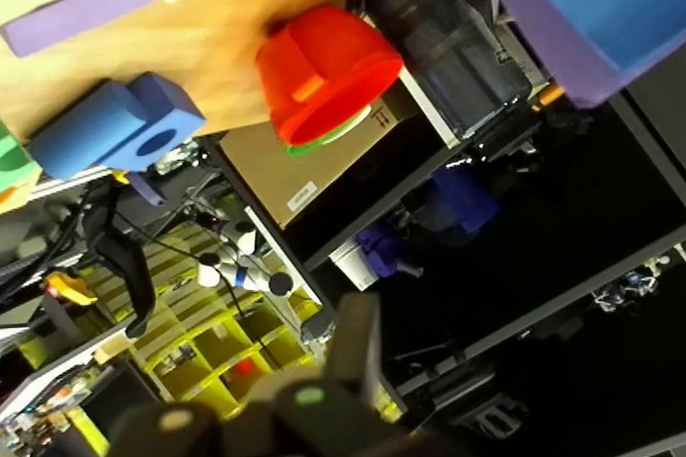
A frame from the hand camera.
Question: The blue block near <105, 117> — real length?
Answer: That's around 82 mm.

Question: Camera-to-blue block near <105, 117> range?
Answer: It's about 521 mm away.

